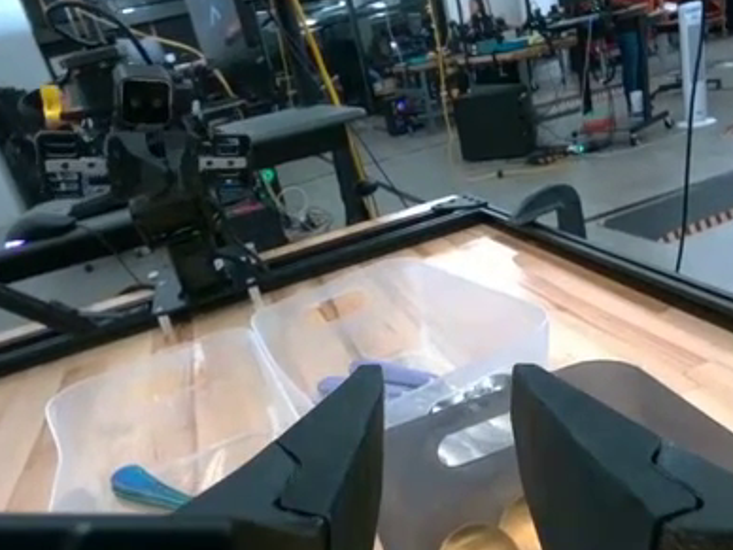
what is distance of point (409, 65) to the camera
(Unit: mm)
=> 4645 millimeters.
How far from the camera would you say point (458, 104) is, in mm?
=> 4363 millimeters.
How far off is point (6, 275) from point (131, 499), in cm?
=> 80 centimeters.
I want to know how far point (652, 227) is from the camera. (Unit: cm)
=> 268 centimeters.
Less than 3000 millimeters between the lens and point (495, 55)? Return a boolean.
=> False
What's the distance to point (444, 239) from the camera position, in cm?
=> 79 centimeters.
